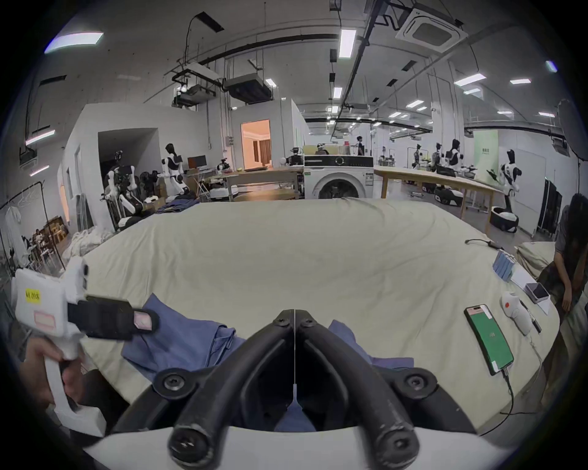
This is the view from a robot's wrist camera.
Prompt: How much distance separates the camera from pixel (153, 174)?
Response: roughly 11.0 feet

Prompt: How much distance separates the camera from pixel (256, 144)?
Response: roughly 21.2 feet

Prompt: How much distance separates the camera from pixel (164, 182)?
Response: roughly 12.9 feet

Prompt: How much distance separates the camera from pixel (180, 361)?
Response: roughly 0.6 feet

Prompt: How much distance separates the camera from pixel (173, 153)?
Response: roughly 9.7 feet

